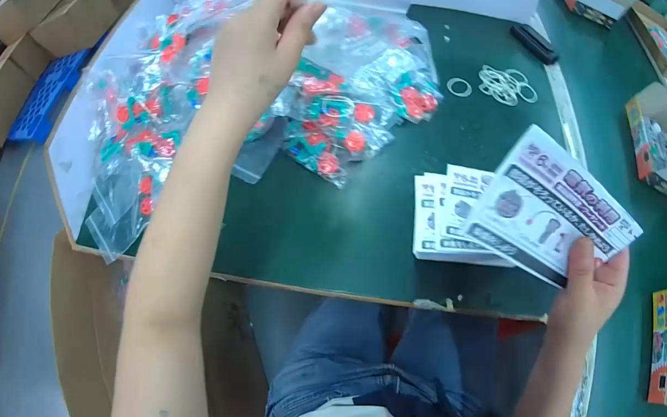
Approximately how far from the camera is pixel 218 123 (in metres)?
0.235

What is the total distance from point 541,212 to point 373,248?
239 mm

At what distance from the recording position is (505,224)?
0.216 m

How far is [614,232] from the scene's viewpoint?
0.184 m

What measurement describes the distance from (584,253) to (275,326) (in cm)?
99.9

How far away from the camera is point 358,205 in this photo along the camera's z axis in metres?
0.434

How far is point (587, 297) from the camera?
0.663 ft

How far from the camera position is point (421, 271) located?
0.390 metres

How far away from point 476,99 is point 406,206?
0.726 feet

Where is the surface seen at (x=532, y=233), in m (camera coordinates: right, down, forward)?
(0.144, 0.013, 0.213)

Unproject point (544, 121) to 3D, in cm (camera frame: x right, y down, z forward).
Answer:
(33.9, -15.0, 45.5)

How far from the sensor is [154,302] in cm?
22.9

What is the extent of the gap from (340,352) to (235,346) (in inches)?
18.29

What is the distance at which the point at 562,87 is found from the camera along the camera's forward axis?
0.480 m

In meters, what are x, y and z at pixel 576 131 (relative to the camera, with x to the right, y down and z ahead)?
(0.399, -0.141, 0.443)

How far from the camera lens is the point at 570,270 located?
0.211m
